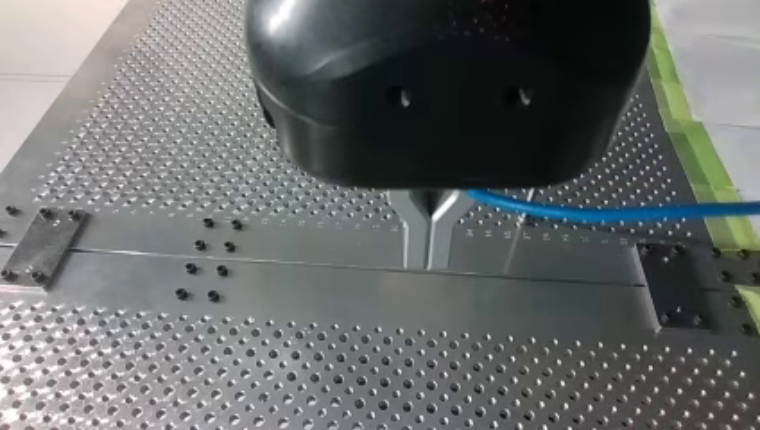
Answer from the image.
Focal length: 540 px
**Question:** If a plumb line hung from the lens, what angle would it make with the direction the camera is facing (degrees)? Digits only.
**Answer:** 42

